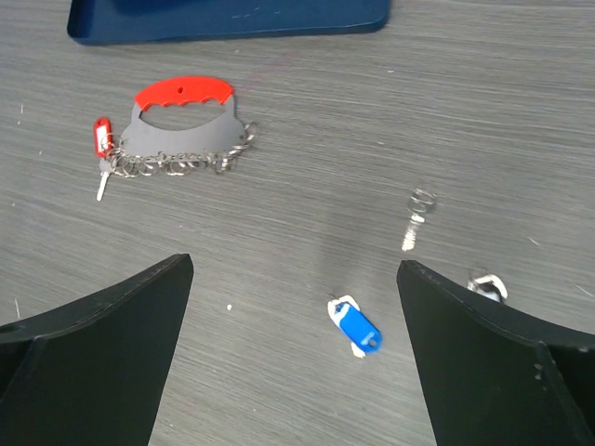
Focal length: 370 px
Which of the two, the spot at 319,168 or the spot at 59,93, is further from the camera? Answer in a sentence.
Of the spot at 319,168 and the spot at 59,93, the one sitting further away is the spot at 59,93.
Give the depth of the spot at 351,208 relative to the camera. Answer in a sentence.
The distance from the camera to the spot at 351,208 is 0.317 m.
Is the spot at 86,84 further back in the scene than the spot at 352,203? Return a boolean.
true
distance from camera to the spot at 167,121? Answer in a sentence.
The scene depth at the spot at 167,121 is 0.379 m.
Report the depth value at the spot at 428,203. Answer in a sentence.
In this image, the depth of the spot at 428,203 is roughly 0.298 m.
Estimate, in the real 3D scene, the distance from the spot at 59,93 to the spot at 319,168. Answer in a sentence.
A straight line from the spot at 59,93 to the spot at 319,168 would be 0.334 m long.
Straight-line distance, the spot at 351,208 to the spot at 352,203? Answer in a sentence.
A straight line from the spot at 351,208 to the spot at 352,203 would be 0.005 m long.
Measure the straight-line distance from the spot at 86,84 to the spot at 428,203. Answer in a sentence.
The real-world distance between the spot at 86,84 and the spot at 428,203 is approximately 0.395 m.
